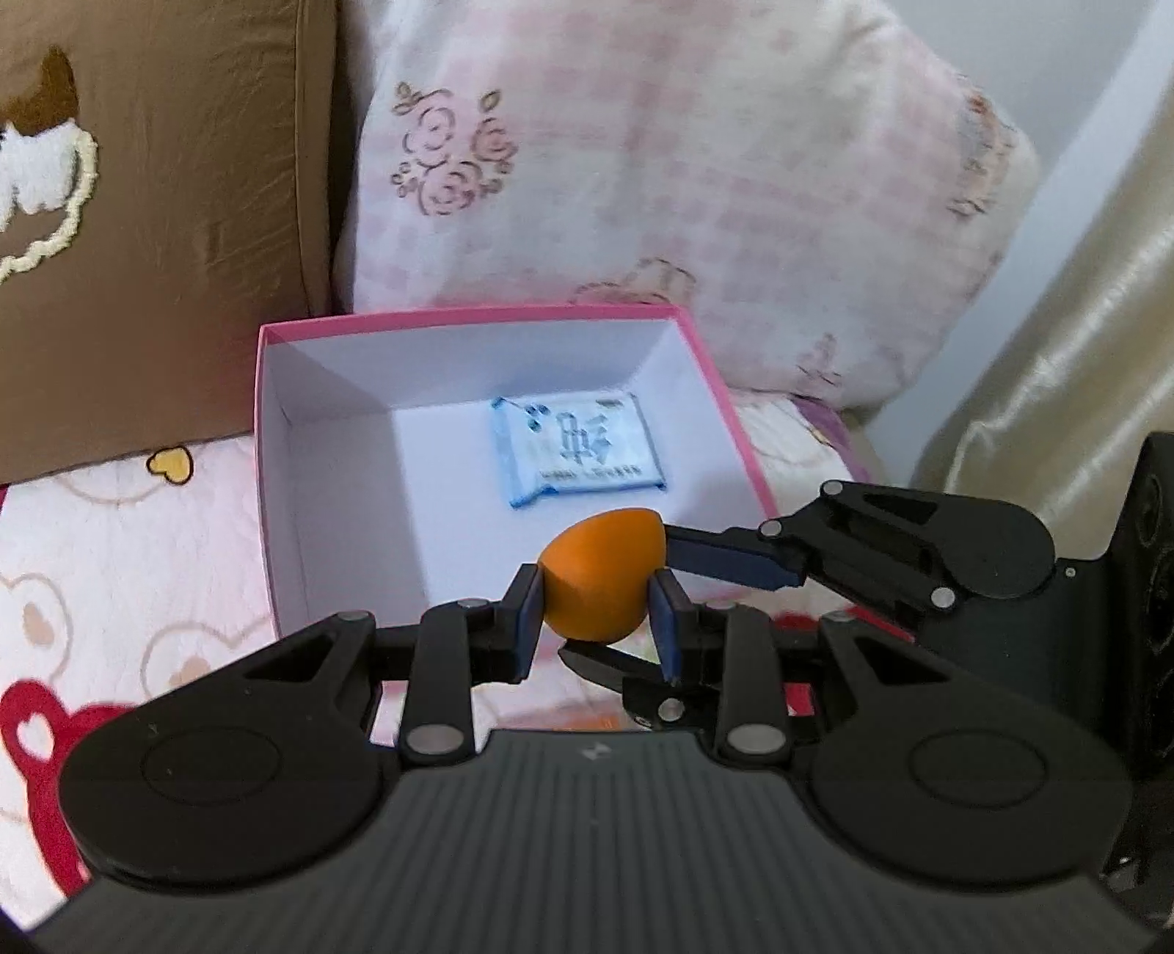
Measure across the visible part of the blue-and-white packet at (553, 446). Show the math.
True span ≈ 12.3 cm
Edges: (496, 454), (650, 433)
Span in the image = sqrt((650 - 496)^2 + (454 - 433)^2) = 155 px
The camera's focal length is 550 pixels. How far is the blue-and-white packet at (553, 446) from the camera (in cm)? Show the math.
Depth = focal length * true span / span in the image = 550 * 12.3 / 155 = 43.6 cm
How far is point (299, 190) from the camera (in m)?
0.24
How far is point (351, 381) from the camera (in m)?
0.34
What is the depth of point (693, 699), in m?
0.13
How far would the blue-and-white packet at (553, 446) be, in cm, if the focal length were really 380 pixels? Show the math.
Depth = focal length * true span / span in the image = 380 * 12.3 / 155 = 30.2 cm
